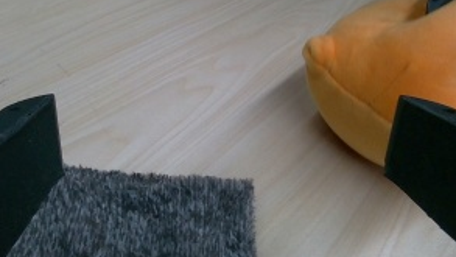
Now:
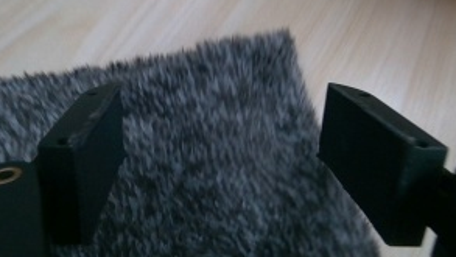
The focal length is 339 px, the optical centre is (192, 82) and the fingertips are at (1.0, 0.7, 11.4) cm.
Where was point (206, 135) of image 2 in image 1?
[177, 236]
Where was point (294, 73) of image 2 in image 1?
[247, 211]
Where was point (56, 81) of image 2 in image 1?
[97, 176]
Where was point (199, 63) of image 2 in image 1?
[187, 188]
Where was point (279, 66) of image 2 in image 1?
[237, 203]
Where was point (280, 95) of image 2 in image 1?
[234, 223]
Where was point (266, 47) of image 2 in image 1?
[231, 189]
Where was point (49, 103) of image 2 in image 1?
[89, 190]
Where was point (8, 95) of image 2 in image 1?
[67, 178]
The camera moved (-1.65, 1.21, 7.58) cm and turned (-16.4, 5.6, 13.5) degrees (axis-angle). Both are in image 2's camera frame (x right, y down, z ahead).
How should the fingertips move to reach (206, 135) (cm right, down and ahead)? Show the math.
Match in image 1: (177, 236)
Lens distortion: small
With the camera's turn undone = (177, 236) rotated by (16.4, -5.6, -13.5) degrees = (169, 134)
Parallax in x = 169 − 206 = -37 px
Pixels from centre = 169 − 192 = -23 px
Depth = (focal length × move right − pixels from centre × move ahead) / parallax = (339 × (-1.65) − (-23) × 7.58) / (-37) = (-559.35 − (-174.34)) / (-37) = -385.01 / (-37) = 10.4 cm
Right of the camera = (x − centre x) × depth / focal length = (206 − 192) × 10.4 / 339 = 0.4 cm
Down from the camera = (y − centre y) × depth / focal length = (135 − 82) × 10.4 / 339 = 1.6 cm
From the fingertips = (right, down, depth) − fingertips = (0.4, 1.6, 10.4) − (1.0, 0.7, 11.4) = (-0.6, 0.9, -1.0) cm
Would closing now pinch that exact spot? yes
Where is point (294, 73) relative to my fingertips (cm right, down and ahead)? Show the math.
Match in image 1: (247, 211)
Lens distortion: small
With the camera's turn undone = (247, 211) rotated by (16.4, -5.6, -13.5) degrees = (227, 97)
Parallax in x = 227 − 294 = -67 px
Pixels from centre = 227 − 192 = 35 px
Depth = (focal length × move right − pixels from centre × move ahead) / parallax = (339 × (-1.65) − 35 × 7.58) / (-67) = (-559.35 − 265.3) / (-67) = -824.65 / (-67) = 12.3 cm
Right of the camera = (x − centre x) × depth / focal length = (294 − 192) × 12.3 / 339 = 3.7 cm
Down from the camera = (y − centre y) × depth / focal length = (73 − 82) × 12.3 / 339 = -0.3 cm
From the fingertips = (right, down, depth) − fingertips = (3.7, -0.3, 12.3) − (1.0, 0.7, 11.4) = (2.7, -1.0, 0.9) cm
Would closing now pinch that exact spot? maybe
